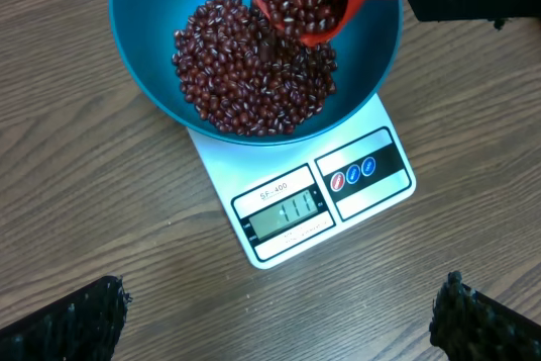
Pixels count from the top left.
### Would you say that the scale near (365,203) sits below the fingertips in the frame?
No.

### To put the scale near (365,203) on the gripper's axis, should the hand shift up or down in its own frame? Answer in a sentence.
In the tool frame, the vertical direction toward the scale near (365,203) is down.

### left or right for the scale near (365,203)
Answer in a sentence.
To grasp the scale near (365,203), the jaws have to slide right.

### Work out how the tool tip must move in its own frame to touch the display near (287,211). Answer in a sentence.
The TCP reaches the display near (287,211) after a tool-frame translation of 0.2 centimeters right, 6.4 centimeters down and 15.1 centimeters forward.

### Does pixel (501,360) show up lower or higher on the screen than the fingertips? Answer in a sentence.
Pixel (501,360) is lower in the picture.

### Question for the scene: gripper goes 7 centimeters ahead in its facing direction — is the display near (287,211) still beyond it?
Yes

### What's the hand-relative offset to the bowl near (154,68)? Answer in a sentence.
For the jaws to reach the bowl near (154,68), they need to travel 8.5 centimeters left, 4.4 centimeters up and 15.2 centimeters forward.

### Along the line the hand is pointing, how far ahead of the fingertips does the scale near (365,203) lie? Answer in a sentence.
The approach depth from the fingertips to the scale near (365,203) is about 16.2 centimeters.

